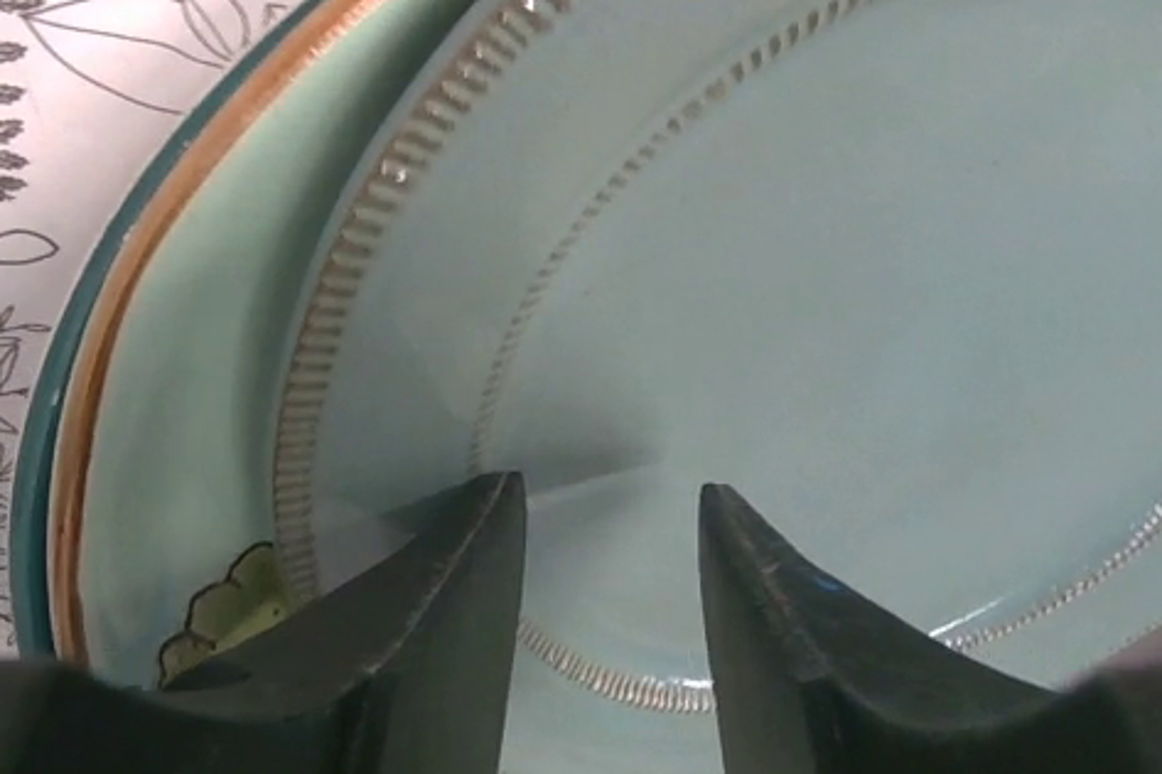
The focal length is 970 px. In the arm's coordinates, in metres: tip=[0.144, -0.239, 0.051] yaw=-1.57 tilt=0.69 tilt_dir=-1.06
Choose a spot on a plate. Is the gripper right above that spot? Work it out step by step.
Plate: pixel (848, 180)
Going straight down, the gripper lands at: (571, 470)
Gap right in the picture ~ 0.042 m
Gap up in the picture ~ 0.044 m
Picture right, in the arm's axes = (cos(yaw), sin(yaw)) = (cos(-1.57), sin(-1.57)) = (0.001, -1.000)
Picture up, in the arm's axes = (-sin(yaw), cos(yaw)) = (1.000, 0.001)
Move = gap right * picture right + gap up * picture up = 0.042 * (0.001, -1.000) + 0.044 * (1.000, 0.001) = (0.044, -0.042) m
New position = tip + move = (0.144, -0.239) + (0.044, -0.042) = (0.188, -0.281) m
Distance to move = sqrt(0.044**2 + (-0.042)**2) = 0.061 m
Lined up (within 0.02 m)? 0.061 >= 0.02, so no
